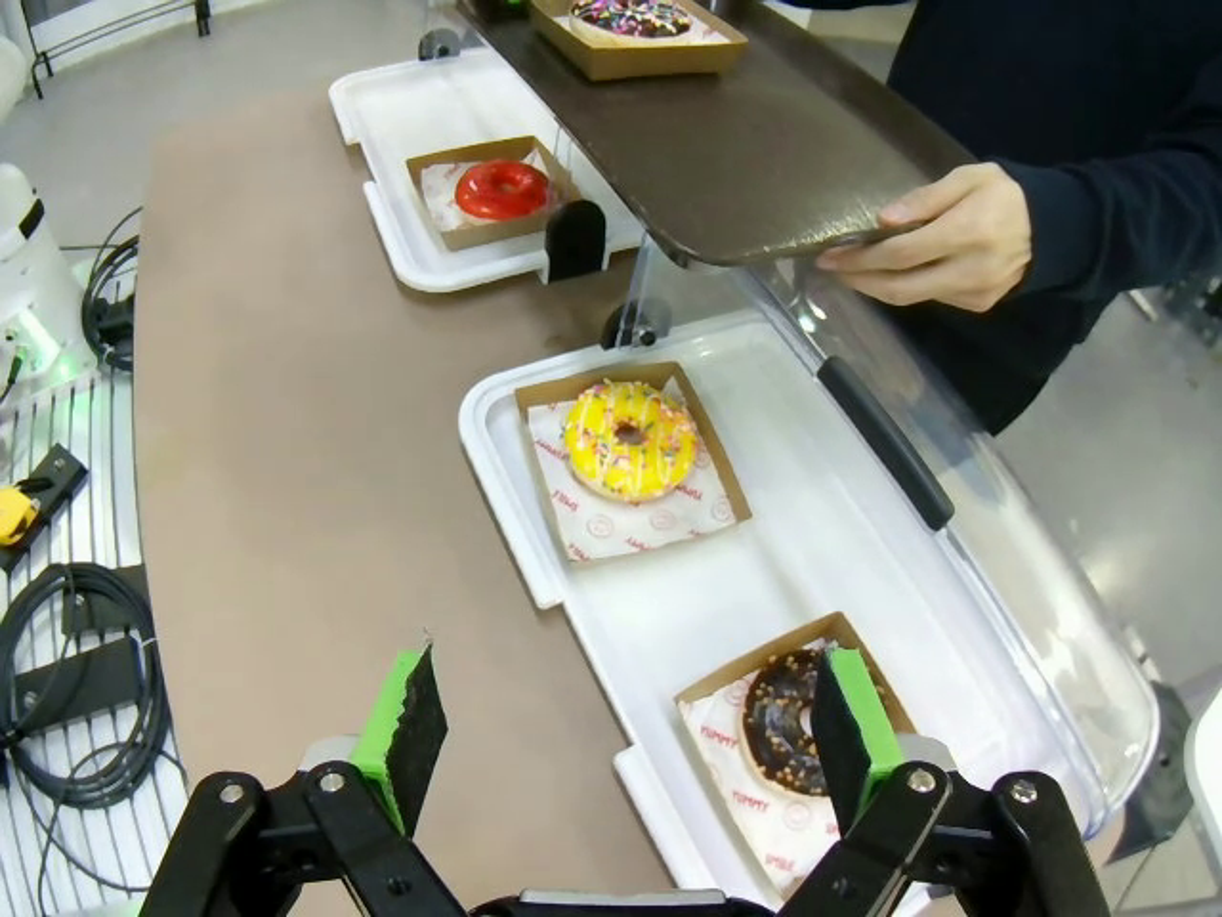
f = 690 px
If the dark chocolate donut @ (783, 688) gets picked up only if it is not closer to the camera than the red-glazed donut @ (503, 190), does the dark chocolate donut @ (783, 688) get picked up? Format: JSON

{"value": "no"}

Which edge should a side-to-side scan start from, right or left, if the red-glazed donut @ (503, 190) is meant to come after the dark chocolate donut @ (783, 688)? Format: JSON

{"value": "right"}

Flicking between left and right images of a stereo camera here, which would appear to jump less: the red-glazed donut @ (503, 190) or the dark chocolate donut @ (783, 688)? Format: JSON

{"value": "the red-glazed donut"}

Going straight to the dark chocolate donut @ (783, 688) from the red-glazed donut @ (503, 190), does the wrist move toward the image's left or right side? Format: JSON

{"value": "right"}

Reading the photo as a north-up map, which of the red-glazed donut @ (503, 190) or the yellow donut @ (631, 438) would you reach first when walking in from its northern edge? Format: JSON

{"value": "the red-glazed donut"}

